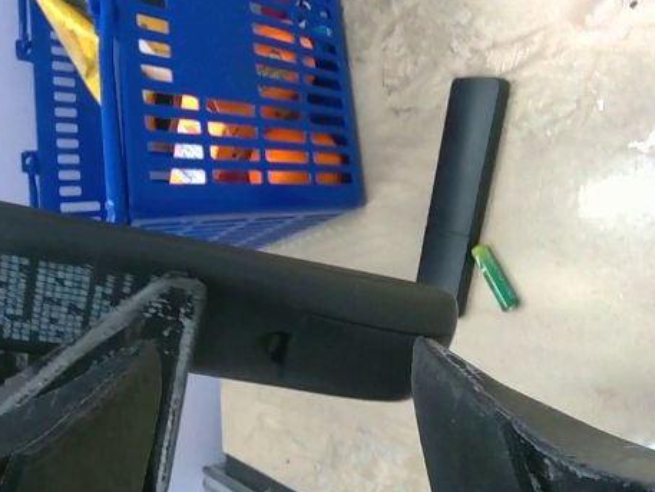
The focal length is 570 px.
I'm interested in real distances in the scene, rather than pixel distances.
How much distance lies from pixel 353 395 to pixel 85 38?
1.270 ft

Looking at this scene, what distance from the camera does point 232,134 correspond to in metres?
0.394

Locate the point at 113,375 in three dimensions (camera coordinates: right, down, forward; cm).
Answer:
(-4.4, 2.7, 11.3)

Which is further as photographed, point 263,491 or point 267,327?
point 263,491

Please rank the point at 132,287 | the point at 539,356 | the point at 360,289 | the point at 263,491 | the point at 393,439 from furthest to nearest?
the point at 263,491, the point at 393,439, the point at 539,356, the point at 360,289, the point at 132,287

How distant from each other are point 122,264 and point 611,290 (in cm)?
24.6

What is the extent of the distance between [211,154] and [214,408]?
40.1 centimetres

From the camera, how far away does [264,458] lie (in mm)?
574

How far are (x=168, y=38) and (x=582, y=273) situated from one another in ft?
0.914

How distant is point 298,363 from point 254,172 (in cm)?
22.1

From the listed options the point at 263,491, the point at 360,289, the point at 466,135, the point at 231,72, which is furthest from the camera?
the point at 263,491

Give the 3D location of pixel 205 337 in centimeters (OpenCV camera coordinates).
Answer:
(-3.8, 2.8, 17.1)

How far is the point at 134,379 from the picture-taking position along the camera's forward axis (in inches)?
4.73

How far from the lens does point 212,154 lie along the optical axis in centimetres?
38.0

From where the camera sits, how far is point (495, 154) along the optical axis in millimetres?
350

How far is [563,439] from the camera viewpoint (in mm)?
83

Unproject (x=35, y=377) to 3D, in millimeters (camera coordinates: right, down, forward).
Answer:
(-83, 37, 152)

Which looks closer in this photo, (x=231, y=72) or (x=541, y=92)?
(x=541, y=92)

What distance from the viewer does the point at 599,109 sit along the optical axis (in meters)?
0.302

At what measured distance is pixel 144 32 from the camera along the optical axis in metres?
0.338

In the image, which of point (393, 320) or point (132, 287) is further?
point (393, 320)

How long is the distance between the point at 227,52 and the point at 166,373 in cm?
27.5

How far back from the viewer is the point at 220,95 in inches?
14.62
